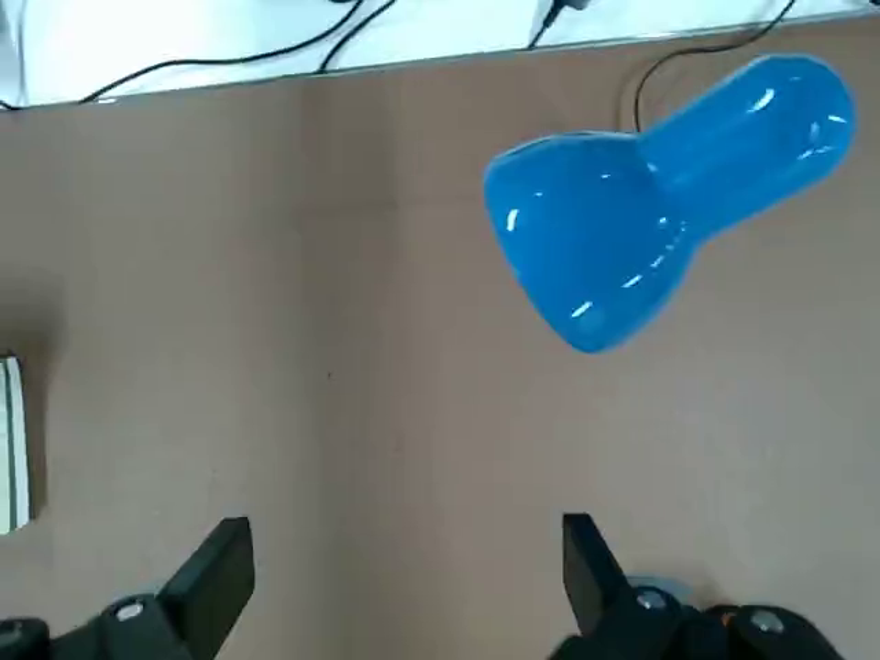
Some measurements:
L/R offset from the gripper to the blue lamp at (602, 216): Right 74 millimetres.
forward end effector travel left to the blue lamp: 73 millimetres.
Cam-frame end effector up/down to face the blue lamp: Up.
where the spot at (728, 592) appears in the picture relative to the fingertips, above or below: Below.
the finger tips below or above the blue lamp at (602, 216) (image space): Below.
